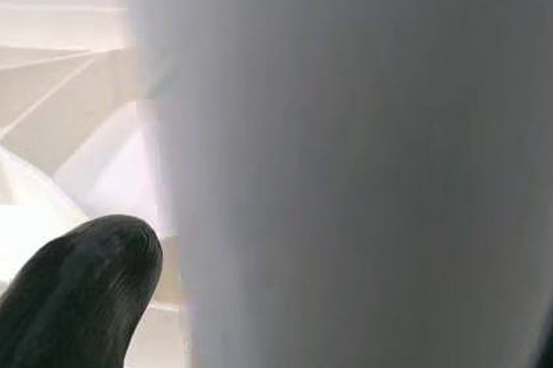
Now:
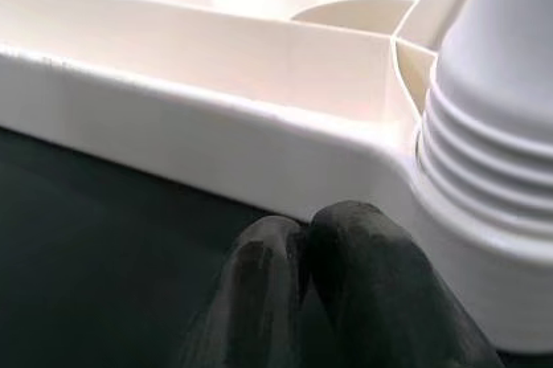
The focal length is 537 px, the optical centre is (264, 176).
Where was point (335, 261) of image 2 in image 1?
on the gripper
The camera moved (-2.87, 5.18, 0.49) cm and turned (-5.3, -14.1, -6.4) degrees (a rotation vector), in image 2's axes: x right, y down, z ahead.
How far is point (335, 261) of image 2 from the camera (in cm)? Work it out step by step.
Match in image 1: it moves with the camera, so can't triangulate
Depth ≈ 7.9 cm
